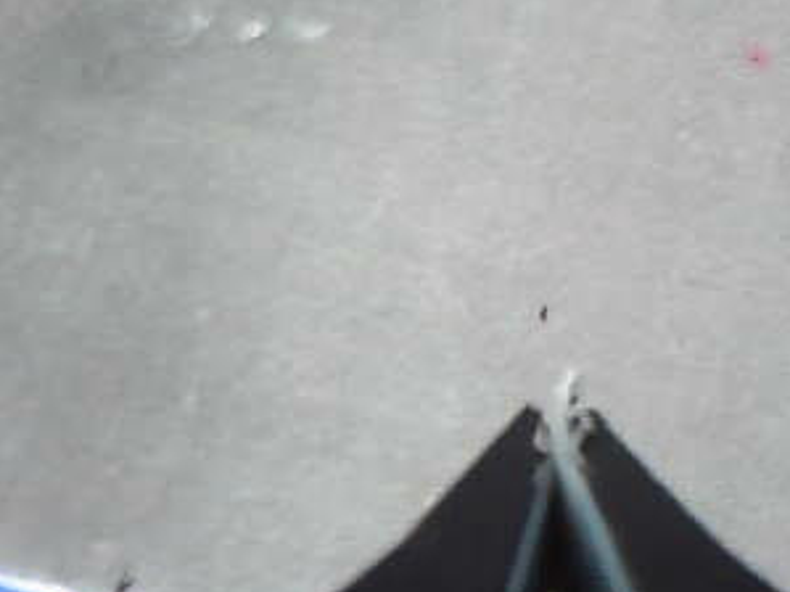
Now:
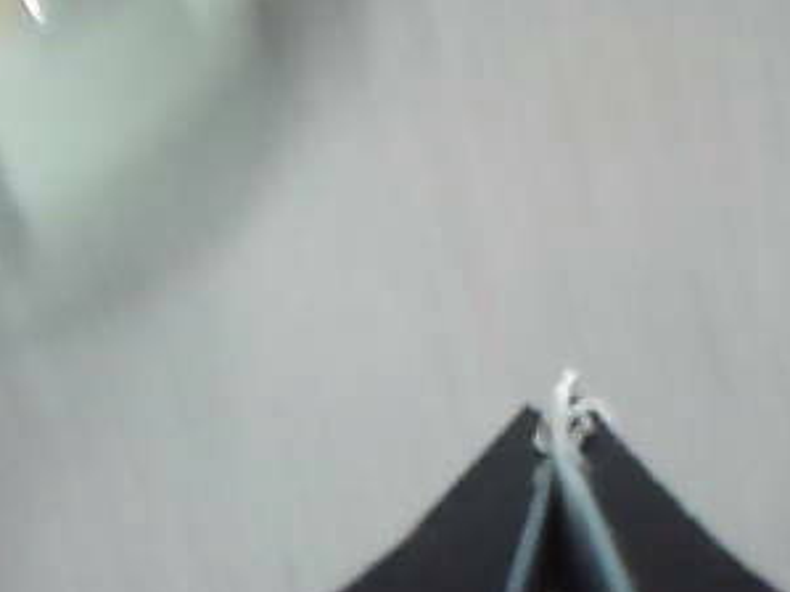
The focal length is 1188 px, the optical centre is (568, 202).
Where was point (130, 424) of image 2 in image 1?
[400, 132]
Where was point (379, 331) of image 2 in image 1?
[644, 71]
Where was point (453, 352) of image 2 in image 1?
[717, 101]
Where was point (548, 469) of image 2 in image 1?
on the gripper
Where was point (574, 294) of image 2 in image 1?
out of view
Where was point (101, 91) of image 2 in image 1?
out of view
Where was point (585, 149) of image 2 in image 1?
out of view
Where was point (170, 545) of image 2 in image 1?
[433, 252]
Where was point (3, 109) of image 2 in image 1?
out of view
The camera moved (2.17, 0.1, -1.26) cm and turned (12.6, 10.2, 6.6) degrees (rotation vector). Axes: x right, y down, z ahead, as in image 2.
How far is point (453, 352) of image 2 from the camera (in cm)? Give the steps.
Match in image 1: (717, 101)
Lens distortion: small
Without the rotation = (717, 101) rotated by (-12.6, -10.2, -6.6) degrees = (507, 359)
Parallax in x = 507 - 453 = 54 px
Pixels from centre = 507 - 568 = -61 px
Depth = (focal length × move right - pixels from centre × move ahead) / parallax = (1188 × 2.17 - (-61) × (-1.26)) / 54 = (2577.96 - 76.86) / 54 = 2501.1 / 54 = 46.3 cm
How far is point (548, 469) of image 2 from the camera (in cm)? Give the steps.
Match in image 1: it moves with the camera, so can't triangulate
Depth ≈ 11.3 cm
